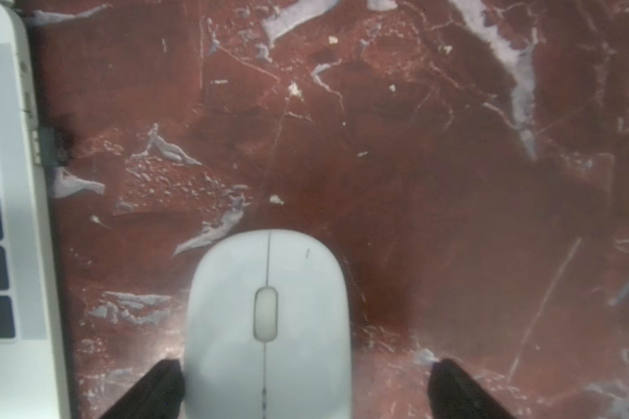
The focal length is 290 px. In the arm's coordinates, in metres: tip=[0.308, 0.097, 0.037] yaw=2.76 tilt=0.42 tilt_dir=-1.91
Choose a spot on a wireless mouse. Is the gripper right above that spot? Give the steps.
Wireless mouse: at (268, 333)
Spot straight below the gripper: (305, 373)
Error right in the picture ≈ -0.012 m
Error up in the picture ≈ 0.012 m
Picture right, in the arm's axes = (cos(yaw), sin(yaw)) = (cos(2.76), sin(2.76)) = (-0.928, 0.372)
Picture up, in the arm's axes = (-sin(yaw), cos(yaw)) = (-0.372, -0.928)
Move = error right * picture right + error up * picture up = -0.012 * (-0.928, 0.372) + 0.012 * (-0.372, -0.928) = (0.007, -0.016) m
Goal = tip + move = (0.308, 0.097) + (0.007, -0.016) = (0.315, 0.081) m
Distance to move = sqrt(0.007^2 + (-0.016)^2) = 0.017 m
Lined up (within 0.02 m)? 0.017 < 0.02, so yes
